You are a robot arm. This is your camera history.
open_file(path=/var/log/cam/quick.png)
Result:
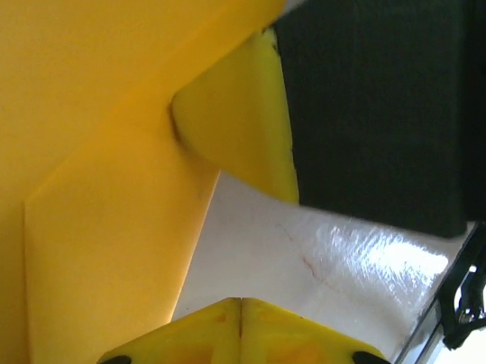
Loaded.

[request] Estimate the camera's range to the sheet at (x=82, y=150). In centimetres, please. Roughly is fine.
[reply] about 8 cm
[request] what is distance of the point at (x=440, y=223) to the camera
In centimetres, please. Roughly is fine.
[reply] about 7 cm
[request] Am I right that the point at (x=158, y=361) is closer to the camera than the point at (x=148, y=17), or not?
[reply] yes
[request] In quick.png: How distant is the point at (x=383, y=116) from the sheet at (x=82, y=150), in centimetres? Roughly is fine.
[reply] about 6 cm
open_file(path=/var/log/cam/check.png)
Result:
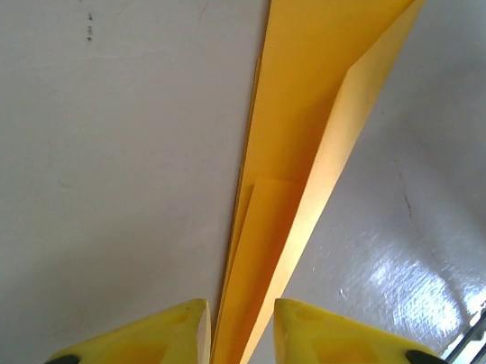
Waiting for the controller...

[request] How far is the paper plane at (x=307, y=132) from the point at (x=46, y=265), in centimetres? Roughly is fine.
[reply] about 10 cm
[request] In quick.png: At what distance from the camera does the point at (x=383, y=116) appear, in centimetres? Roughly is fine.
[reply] about 6 cm
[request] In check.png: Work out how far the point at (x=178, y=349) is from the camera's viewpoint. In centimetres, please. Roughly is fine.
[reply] about 7 cm
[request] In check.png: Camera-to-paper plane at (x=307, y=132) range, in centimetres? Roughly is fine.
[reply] about 13 cm
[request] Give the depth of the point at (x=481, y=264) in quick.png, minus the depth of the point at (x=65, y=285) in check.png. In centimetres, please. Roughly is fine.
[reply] 19 cm
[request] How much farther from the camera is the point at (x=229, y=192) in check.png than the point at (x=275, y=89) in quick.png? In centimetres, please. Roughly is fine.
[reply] 6 cm
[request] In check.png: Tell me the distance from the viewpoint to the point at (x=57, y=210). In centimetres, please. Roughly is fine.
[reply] about 9 cm
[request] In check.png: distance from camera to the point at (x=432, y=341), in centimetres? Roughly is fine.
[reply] about 22 cm
